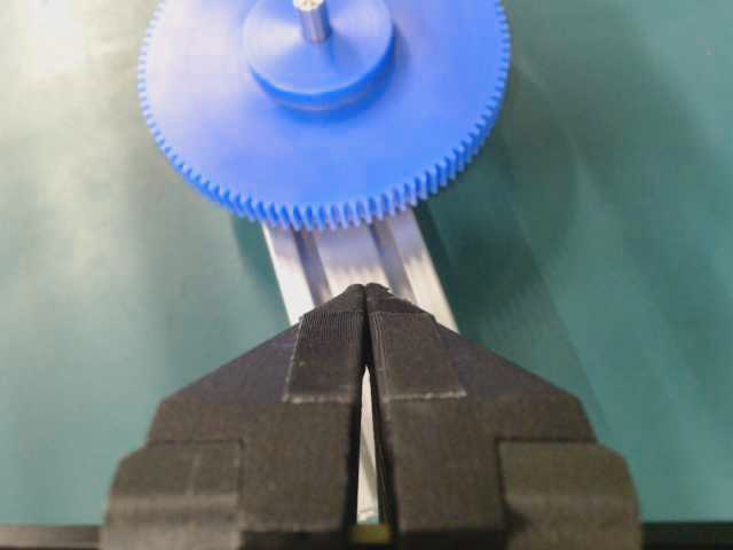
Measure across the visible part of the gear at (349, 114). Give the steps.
Real size: about 13.6 cm
Endpoints: (144, 114), (496, 114)
Size in the image = 496 - 144 = 352 px
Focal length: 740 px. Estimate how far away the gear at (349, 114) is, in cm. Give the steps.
Distance from the camera = focal length * real size / size in the image = 740 * 13.6 / 352 = 28.6 cm
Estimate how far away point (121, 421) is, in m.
0.300
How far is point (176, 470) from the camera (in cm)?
7.9
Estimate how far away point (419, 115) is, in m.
0.282
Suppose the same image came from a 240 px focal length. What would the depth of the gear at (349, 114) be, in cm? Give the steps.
Distance from the camera = focal length * real size / size in the image = 240 * 13.6 / 352 = 9.3 cm
